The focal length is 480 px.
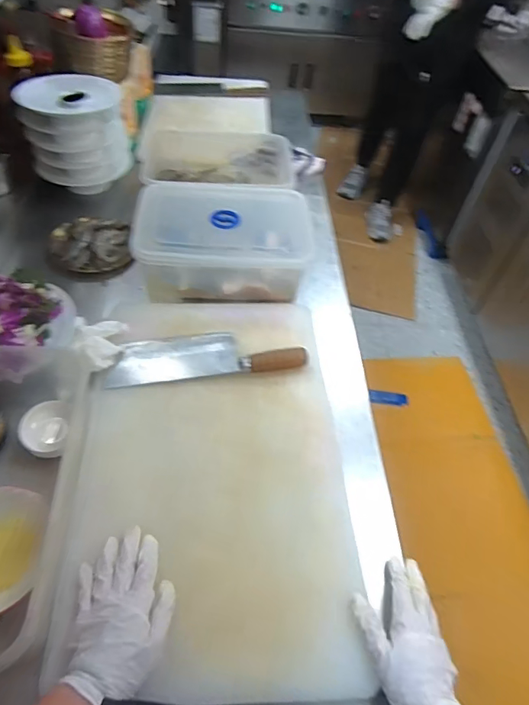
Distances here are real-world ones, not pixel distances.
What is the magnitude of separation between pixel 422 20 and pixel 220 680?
200.9cm

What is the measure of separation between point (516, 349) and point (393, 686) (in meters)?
1.381

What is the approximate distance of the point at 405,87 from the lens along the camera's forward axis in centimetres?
200.8

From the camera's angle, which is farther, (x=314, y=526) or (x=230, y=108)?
(x=230, y=108)

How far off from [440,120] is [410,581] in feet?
6.514

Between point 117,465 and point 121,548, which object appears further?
point 117,465

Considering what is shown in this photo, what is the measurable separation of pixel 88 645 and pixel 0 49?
3.924 ft

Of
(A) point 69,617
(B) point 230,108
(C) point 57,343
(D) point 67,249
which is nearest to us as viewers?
(A) point 69,617

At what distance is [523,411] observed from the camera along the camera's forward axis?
160.1 cm

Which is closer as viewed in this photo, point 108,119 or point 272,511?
point 272,511

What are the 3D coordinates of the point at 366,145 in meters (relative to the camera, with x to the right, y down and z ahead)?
(0.496, -1.012, 2.281)

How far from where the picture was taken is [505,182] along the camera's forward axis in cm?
170.1

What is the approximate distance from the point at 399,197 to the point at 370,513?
6.286 ft

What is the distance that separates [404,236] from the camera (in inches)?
88.35

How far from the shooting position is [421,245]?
2202 mm

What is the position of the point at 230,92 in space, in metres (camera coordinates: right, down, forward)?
(-0.094, -0.730, 1.281)

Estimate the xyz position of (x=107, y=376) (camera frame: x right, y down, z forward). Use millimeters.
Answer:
(-229, 34, 681)

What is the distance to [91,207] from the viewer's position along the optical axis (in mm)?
973

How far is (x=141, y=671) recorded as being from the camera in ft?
1.505

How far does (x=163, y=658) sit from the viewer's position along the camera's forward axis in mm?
505

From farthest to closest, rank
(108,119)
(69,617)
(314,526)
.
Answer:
(108,119), (314,526), (69,617)

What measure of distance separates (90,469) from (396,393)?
130.2cm

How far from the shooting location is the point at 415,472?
5.353 feet
